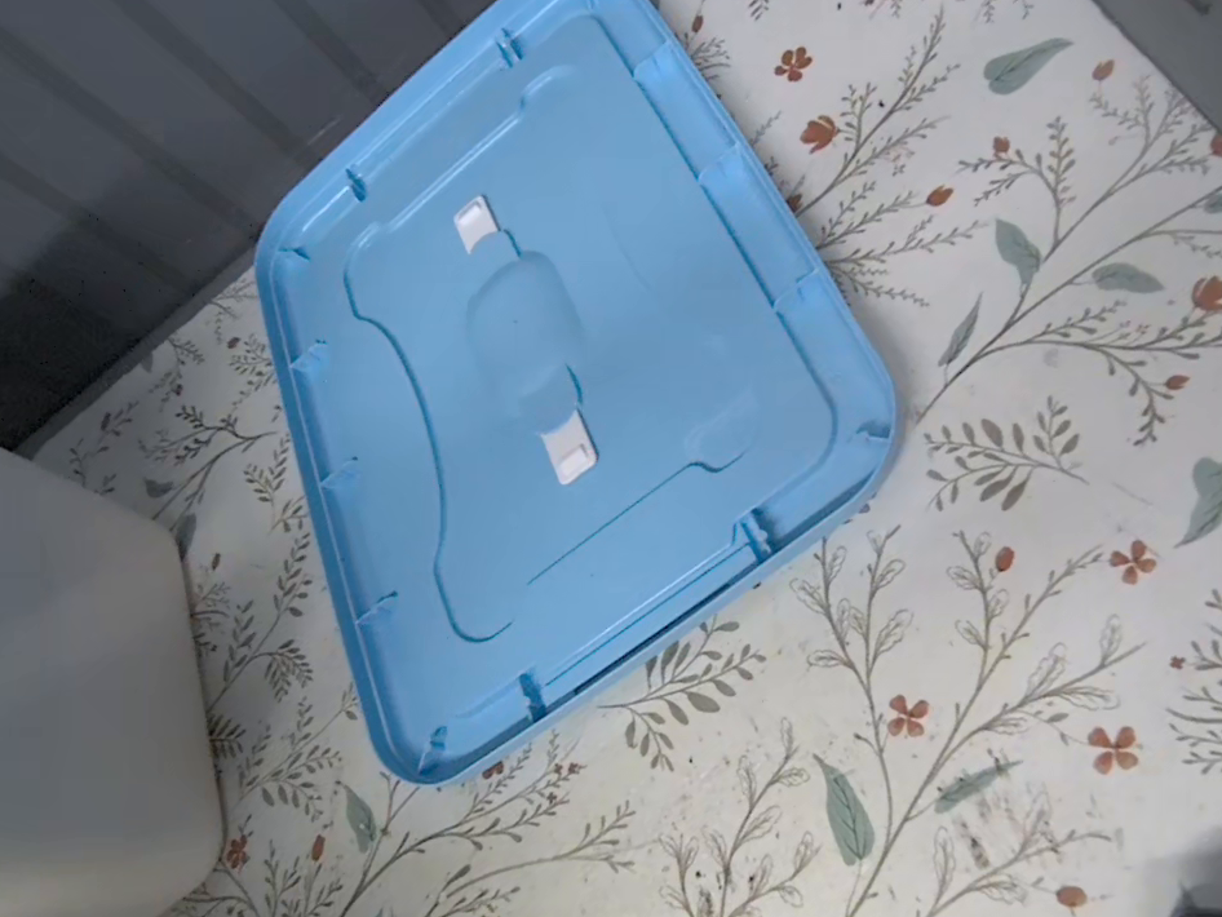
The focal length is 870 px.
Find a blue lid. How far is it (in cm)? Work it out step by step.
Location: (590, 395)
Opposite edges: (310, 505), (774, 187)
Size in the image = sqrt((774 - 310)**2 + (505 - 187)**2) = 563 px
Actual size ~ 25.1 cm
Distance = focal length * actual size / size in the image = 870 * 25.1 / 563 = 38.8 cm
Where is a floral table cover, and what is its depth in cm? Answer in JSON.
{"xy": [1218, 627], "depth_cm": 25.5}
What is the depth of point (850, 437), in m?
0.31
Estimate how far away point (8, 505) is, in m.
0.36
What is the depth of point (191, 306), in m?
0.54
